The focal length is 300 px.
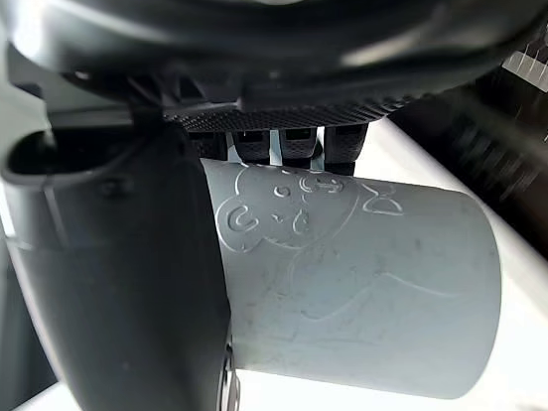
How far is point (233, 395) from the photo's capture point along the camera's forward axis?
0.080 m

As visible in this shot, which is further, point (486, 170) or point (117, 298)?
point (486, 170)

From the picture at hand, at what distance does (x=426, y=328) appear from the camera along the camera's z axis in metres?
0.078

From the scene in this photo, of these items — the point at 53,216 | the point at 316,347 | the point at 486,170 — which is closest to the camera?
the point at 53,216

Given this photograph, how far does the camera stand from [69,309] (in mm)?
46

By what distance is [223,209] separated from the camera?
0.288 ft

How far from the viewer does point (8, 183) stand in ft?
0.128

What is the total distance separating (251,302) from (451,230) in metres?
0.059

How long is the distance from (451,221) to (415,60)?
0.179 feet

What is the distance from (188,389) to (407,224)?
69 mm

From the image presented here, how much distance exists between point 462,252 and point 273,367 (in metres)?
0.060

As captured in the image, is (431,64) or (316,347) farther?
(316,347)

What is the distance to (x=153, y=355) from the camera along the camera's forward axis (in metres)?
0.052

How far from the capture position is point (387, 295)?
0.078 meters

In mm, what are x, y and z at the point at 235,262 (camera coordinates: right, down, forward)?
(-10, 15, 80)

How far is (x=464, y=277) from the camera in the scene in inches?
3.17

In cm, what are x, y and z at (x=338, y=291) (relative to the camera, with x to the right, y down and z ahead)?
(1.7, 2.2, 7.7)

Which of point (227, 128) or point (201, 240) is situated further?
point (227, 128)

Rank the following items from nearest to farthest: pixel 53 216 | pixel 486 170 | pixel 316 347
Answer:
pixel 53 216, pixel 316 347, pixel 486 170

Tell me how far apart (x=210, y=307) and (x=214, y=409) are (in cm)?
2.7

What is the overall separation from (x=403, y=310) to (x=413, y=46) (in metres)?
0.061

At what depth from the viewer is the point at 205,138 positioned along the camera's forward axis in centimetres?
12.1

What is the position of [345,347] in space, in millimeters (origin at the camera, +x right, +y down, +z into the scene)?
(19, 37, 77)
